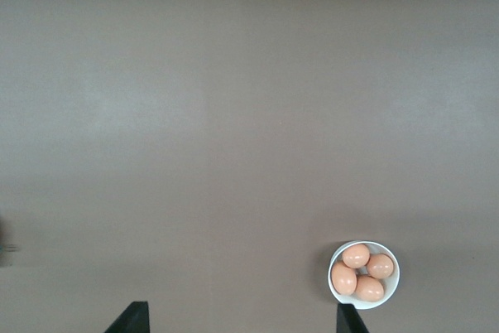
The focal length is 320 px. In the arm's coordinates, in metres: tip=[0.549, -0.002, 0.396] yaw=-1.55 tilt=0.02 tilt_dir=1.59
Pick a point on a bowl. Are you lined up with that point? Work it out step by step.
Bowl: pixel (391, 282)
Where the gripper would land: (262, 201)
Offset right in the image ≈ 0.215 m
Offset up in the image ≈ -0.137 m
Image right, in the arm's axes = (cos(yaw), sin(yaw)) = (cos(-1.55), sin(-1.55)) = (0.021, -1.000)
Image up, in the arm's axes = (-sin(yaw), cos(yaw)) = (1.000, 0.021)
Move = offset right × image right + offset up × image up = 0.215 × (0.021, -1.000) + (-0.137) × (1.000, 0.021) = (-0.132, -0.218) m
New position = tip + move = (0.549, -0.002) + (-0.132, -0.218) = (0.417, -0.220) m
Distance to move = √((-0.132)² + (-0.218)²) = 0.255 m
Lined up (within 0.02 m)? 0.255 ≥ 0.02, so no
